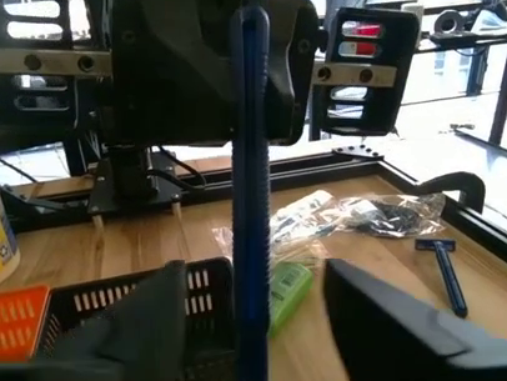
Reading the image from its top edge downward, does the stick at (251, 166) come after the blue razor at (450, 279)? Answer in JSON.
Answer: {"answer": "no"}
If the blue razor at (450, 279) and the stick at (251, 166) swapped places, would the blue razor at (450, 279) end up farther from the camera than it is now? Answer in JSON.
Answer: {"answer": "no"}
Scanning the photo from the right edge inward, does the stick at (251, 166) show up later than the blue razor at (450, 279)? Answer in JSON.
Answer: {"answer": "yes"}
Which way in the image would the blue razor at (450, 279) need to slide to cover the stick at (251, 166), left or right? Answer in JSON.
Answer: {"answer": "left"}
